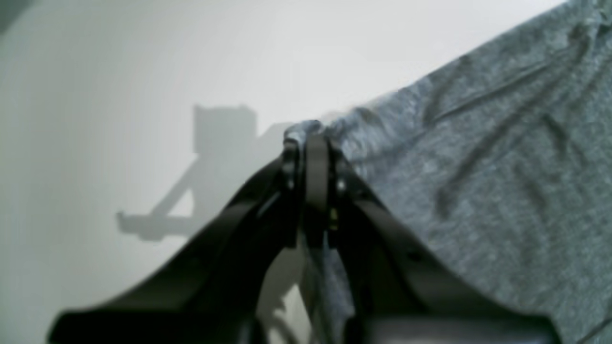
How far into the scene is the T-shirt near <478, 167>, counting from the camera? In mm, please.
~159 millimetres
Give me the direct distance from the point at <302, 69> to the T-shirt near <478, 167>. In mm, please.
~127 millimetres
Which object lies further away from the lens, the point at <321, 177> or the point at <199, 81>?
the point at <199, 81>
